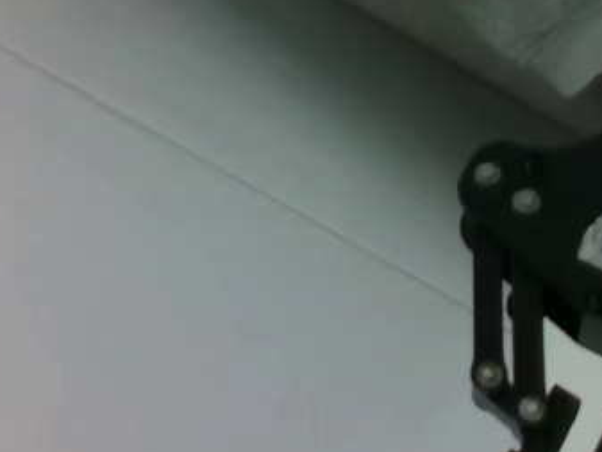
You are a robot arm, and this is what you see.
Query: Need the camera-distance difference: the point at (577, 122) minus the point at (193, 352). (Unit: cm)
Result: Close to 49.2 cm.
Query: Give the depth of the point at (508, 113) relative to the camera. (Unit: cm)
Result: About 110.6 cm.
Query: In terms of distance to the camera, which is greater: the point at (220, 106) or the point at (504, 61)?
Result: Looks like the point at (504, 61).
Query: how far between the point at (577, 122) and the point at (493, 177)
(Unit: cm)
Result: I'd say 90.9 cm.
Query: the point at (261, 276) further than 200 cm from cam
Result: No.
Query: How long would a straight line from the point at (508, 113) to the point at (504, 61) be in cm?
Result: 5.4 cm
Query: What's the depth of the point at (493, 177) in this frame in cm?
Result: It's roughly 27.5 cm from the lens.
